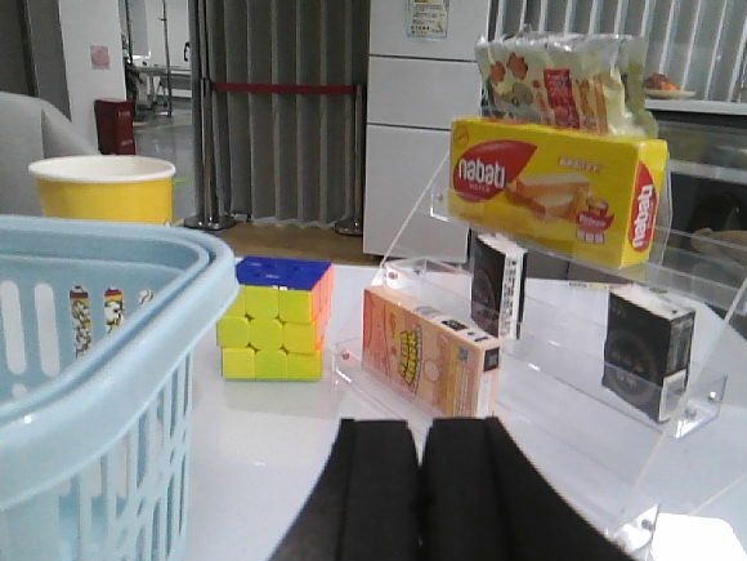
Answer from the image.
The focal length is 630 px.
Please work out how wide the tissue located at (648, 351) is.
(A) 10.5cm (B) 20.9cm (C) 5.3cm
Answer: C
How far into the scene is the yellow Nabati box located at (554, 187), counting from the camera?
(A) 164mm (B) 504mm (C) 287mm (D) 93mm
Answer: B
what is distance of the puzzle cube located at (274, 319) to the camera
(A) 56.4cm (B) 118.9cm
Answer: A
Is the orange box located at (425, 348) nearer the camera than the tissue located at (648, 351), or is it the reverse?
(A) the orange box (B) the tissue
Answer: B
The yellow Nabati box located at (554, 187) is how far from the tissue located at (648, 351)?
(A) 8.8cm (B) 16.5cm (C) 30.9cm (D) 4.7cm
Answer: B
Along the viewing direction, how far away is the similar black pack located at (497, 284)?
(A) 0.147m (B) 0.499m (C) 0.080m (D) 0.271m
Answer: B
